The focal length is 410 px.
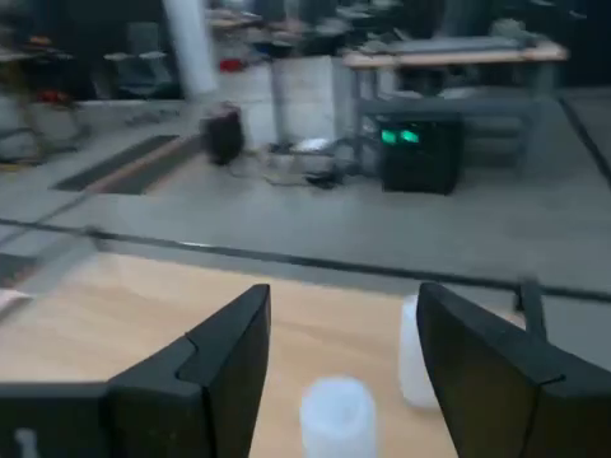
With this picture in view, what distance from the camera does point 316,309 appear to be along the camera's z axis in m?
0.386

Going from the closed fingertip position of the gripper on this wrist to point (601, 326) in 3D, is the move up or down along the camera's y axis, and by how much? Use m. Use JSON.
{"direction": "down", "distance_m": 0.352}

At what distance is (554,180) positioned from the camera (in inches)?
103.79

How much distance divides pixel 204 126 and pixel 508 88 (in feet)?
7.122

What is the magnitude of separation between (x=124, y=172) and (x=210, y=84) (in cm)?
202.3

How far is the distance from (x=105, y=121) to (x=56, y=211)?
2359 millimetres

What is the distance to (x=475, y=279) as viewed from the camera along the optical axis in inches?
72.19

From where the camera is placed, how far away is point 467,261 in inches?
77.13

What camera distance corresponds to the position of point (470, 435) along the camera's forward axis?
0.078 m

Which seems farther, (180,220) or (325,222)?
(180,220)

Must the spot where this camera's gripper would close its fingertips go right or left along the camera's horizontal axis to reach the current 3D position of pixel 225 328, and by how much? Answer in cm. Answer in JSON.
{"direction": "left", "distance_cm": 2.6}

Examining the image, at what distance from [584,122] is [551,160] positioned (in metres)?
1.010

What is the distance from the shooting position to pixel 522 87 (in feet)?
8.379

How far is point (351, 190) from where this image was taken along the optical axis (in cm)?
273.4

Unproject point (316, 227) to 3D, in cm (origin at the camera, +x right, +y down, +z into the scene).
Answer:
(6.1, -1.0, 235.2)

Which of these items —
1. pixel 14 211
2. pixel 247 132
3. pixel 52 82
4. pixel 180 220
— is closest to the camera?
pixel 180 220

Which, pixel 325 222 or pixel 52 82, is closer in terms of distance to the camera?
pixel 325 222

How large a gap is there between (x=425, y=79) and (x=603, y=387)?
3.065 meters

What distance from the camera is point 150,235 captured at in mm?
2415

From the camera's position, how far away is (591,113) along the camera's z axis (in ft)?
12.190

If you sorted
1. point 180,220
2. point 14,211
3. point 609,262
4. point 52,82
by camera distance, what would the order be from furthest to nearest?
point 52,82 → point 14,211 → point 180,220 → point 609,262

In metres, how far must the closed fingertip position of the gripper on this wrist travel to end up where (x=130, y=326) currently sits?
0.319

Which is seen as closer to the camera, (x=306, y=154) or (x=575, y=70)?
(x=306, y=154)

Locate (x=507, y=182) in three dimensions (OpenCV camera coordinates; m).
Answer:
(1.301, -0.299, 2.656)

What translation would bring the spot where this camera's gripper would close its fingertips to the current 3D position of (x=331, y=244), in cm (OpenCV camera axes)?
(12.5, 6.5, 207.3)

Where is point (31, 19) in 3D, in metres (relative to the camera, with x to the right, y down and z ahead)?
(-2.709, -2.064, 4.057)

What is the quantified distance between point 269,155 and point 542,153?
6.680 ft
